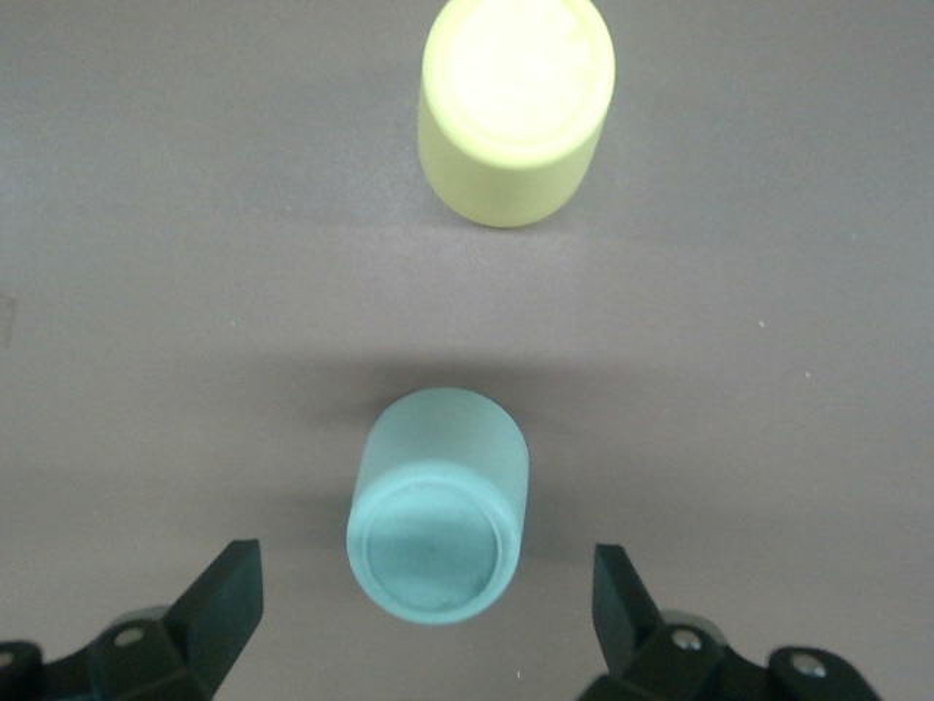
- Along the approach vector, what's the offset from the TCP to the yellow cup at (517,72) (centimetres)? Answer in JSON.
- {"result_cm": 1.5}
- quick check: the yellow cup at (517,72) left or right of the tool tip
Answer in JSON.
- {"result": "right"}
